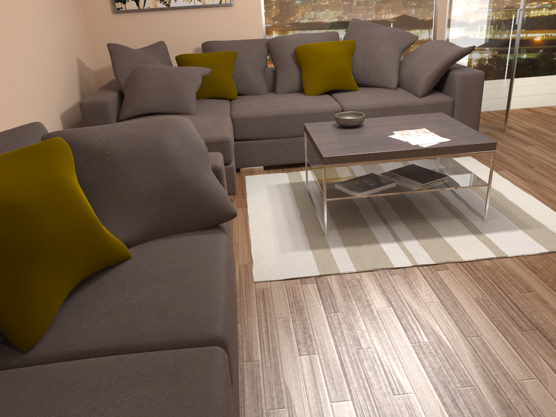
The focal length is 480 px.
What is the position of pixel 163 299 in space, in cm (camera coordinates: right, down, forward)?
(-39, 31, 165)

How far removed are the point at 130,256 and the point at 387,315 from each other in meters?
1.28

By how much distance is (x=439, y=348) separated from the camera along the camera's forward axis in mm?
2165

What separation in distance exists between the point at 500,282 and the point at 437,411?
3.39 feet

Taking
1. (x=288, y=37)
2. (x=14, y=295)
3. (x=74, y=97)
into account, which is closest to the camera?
(x=14, y=295)

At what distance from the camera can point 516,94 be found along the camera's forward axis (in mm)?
6768

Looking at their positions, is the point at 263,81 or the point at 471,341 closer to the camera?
the point at 471,341

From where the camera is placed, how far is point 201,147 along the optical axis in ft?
7.43

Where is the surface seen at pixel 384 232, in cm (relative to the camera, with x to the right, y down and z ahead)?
(71, 16, 319)

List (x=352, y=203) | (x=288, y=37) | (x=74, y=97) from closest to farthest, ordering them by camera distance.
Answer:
(x=352, y=203) < (x=74, y=97) < (x=288, y=37)

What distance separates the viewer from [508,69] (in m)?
4.97

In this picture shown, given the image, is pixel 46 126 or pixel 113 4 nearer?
pixel 46 126

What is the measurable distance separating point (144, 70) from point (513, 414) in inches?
149

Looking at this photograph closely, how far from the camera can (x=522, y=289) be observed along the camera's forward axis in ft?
8.33

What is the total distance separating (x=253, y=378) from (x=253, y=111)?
2.73m

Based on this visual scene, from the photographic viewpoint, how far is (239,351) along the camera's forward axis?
2.22 metres

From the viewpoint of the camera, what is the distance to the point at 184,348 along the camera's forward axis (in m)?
1.44

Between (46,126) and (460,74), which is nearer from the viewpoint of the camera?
(46,126)

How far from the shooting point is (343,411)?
1.87 metres

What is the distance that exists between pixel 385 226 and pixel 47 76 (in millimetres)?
2990

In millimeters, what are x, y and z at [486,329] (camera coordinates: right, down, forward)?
(977, 570, 2260)

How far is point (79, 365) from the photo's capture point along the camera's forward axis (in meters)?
1.38

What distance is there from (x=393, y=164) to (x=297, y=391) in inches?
83.6
